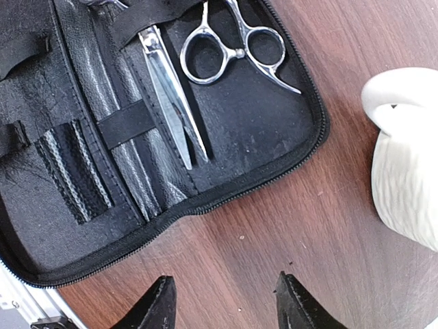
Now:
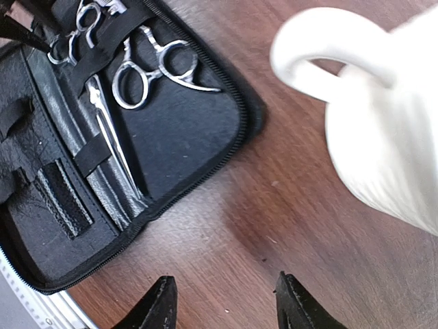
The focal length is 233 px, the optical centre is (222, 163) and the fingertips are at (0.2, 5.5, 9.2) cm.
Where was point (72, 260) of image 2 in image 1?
[76, 249]
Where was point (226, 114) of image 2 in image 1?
[301, 119]
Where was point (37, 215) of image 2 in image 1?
[34, 188]
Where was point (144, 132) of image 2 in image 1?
[205, 113]
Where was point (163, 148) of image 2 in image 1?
[225, 136]
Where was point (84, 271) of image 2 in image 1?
[95, 264]
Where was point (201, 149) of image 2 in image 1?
[268, 148]
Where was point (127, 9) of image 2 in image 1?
out of view
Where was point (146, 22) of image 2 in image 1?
out of view
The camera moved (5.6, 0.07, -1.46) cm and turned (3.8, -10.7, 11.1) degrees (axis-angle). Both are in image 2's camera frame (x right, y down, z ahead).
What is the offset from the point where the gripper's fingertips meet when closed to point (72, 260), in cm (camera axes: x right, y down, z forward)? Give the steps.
Match in image 1: (76, 249)
Lens distortion: too large to triangulate
Depth by eye ≈ 12.9 cm
Right of the camera ≈ -10.5 cm
Down from the camera ≈ 6.8 cm
Offset = (right, down, depth) − fingertips = (-10.5, 6.8, 12.9) − (0.2, 5.5, 9.2) = (-10.7, 1.3, 3.7) cm
If I closed now, would that point be between the fingertips? no
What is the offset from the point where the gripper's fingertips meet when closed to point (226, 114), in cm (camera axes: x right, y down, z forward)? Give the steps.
Match in image 1: (301, 119)
Lens distortion: small
With the camera's turn undone = (301, 119) rotated by (-3.8, 10.7, -11.1) degrees = (342, 112)
Parallax in x = 342 − 226 = 116 px
Pixels from centre = 342 − 222 = 120 px
Depth = (focal length × move right − pixels from centre × move ahead) / parallax = (233 × 5.6 − 120 × (-1.46)) / 116 = (1304.8 − (-175.2)) / 116 = 1480 / 116 = 12.8 cm
Right of the camera = (x − centre x) × depth / focal length = (226 − 222) × 12.8 / 233 = 0.2 cm
Down from the camera = (y − centre y) × depth / focal length = (114 − 163) × 12.8 / 233 = -2.7 cm
Offset = (right, down, depth) − fingertips = (0.2, -2.7, 12.8) − (0.2, 5.5, 9.2) = (0.0, -8.2, 3.6) cm
If I closed now, would that point be between the fingertips? no
